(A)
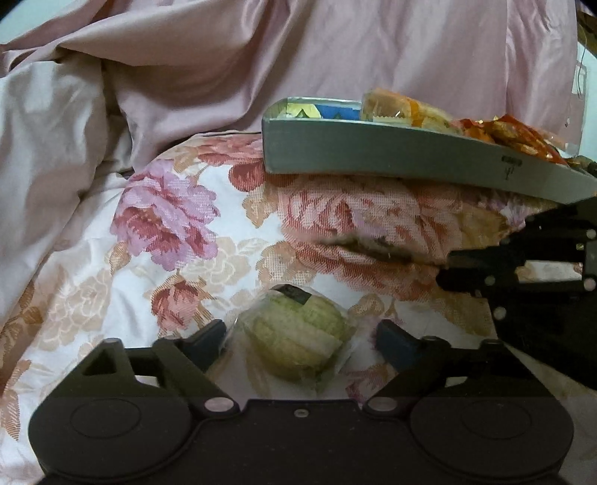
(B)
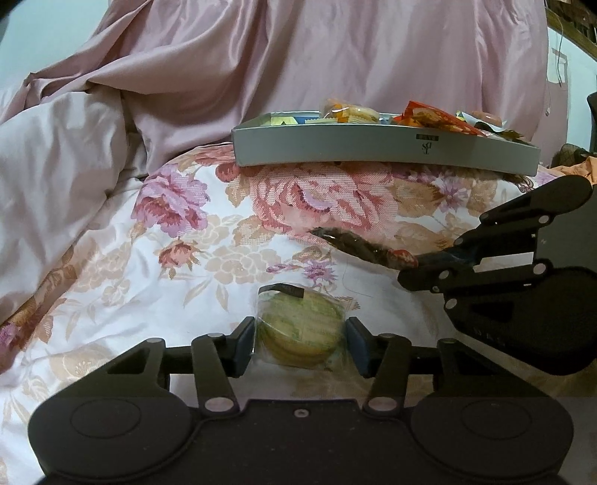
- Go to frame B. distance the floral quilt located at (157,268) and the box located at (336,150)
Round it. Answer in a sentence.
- From the floral quilt located at (157,268) to the box located at (336,150) it is 8 inches.
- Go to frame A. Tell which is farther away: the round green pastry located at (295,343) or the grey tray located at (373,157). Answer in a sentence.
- Of the two, the round green pastry located at (295,343) and the grey tray located at (373,157), the farther is the grey tray.
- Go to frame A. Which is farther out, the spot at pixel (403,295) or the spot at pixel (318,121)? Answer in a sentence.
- Of the spot at pixel (403,295) and the spot at pixel (318,121), the one with the larger depth is the spot at pixel (403,295).
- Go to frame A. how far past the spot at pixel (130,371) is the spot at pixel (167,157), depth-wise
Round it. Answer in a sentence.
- The depth gap between the spot at pixel (130,371) and the farther spot at pixel (167,157) is 6 inches.
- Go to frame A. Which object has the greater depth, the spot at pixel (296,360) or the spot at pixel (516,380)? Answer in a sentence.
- When the spot at pixel (296,360) and the spot at pixel (516,380) are compared by camera distance, the farther is the spot at pixel (296,360).
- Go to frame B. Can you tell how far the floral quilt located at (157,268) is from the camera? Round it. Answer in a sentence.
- The floral quilt located at (157,268) appears at a camera distance of 9 inches.
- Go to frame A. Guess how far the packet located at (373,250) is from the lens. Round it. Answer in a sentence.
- The image puts the packet located at (373,250) at a depth of 8 inches.
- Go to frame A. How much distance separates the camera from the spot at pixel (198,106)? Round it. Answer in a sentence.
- Measured from the camera, the spot at pixel (198,106) is 13 inches away.
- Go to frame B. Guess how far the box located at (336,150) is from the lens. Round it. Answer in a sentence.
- The camera sees the box located at (336,150) at a depth of 10 inches.
